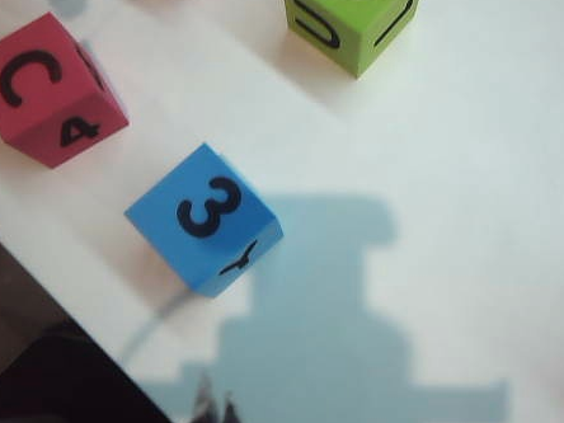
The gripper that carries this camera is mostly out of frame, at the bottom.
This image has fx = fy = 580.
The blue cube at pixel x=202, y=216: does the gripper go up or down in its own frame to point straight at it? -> down
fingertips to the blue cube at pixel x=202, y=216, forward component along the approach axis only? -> around 15.3 centimetres
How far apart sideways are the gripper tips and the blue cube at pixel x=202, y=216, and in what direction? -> 2.6 centimetres left
